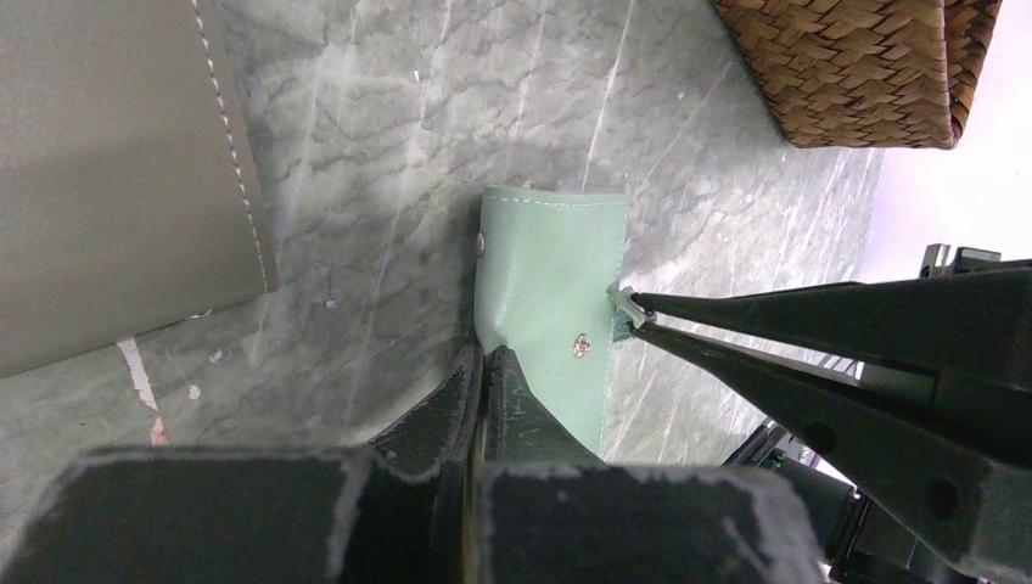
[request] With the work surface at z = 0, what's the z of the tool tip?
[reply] about 2.3 centimetres
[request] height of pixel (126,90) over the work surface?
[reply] about 2.3 centimetres
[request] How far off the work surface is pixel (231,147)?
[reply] about 2.1 centimetres
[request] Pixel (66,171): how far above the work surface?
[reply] about 2.1 centimetres
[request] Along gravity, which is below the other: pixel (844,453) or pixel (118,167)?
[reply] pixel (118,167)
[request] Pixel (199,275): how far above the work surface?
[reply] about 1.7 centimetres
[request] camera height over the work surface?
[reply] about 12.5 centimetres
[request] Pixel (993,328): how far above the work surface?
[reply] about 12.2 centimetres
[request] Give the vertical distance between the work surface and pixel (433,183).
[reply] about 0.0 centimetres
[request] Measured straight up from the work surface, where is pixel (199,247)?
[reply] about 1.8 centimetres
